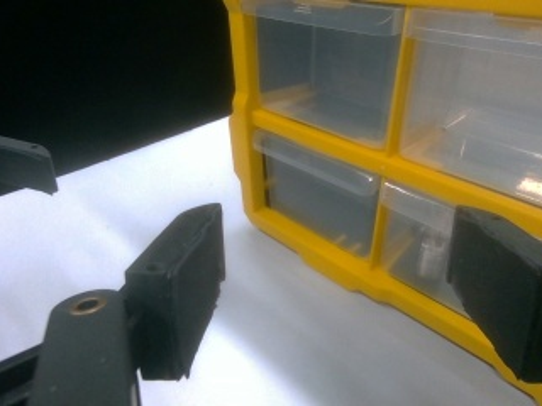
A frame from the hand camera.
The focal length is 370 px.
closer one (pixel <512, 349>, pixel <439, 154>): pixel <512, 349>
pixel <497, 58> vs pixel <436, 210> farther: pixel <436, 210>
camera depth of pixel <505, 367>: 21 centimeters
